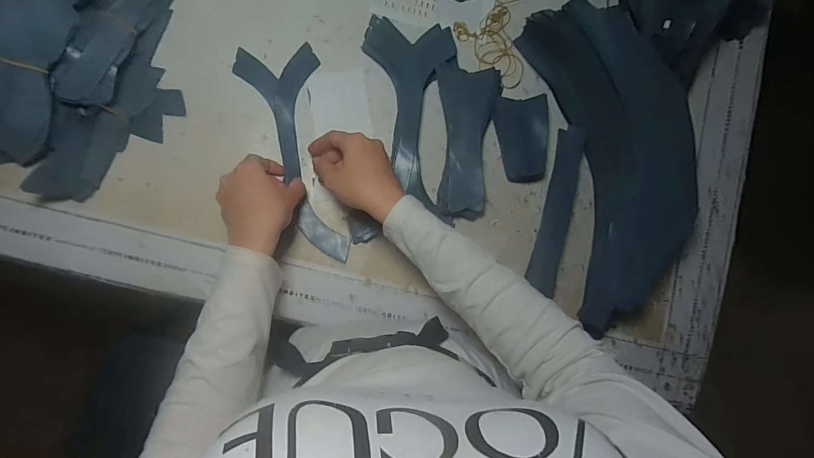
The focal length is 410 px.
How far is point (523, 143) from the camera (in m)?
0.47
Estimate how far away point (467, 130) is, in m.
0.47
